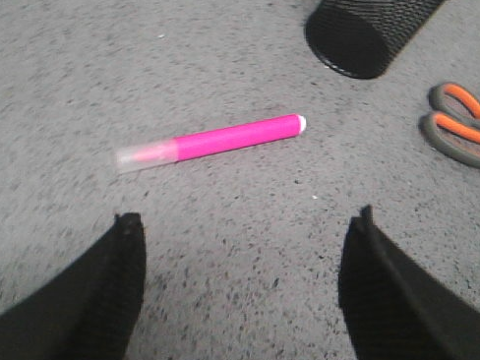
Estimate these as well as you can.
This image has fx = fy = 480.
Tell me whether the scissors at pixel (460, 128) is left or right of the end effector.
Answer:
The answer is right.
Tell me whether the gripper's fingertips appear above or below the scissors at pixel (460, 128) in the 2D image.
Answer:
In the 2D image, the gripper's fingertips are below the scissors at pixel (460, 128).
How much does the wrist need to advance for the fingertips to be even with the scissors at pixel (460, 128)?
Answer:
Approx. 25.9 centimetres.
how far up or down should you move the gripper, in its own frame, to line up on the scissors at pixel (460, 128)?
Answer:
Go 7.7 centimetres down.
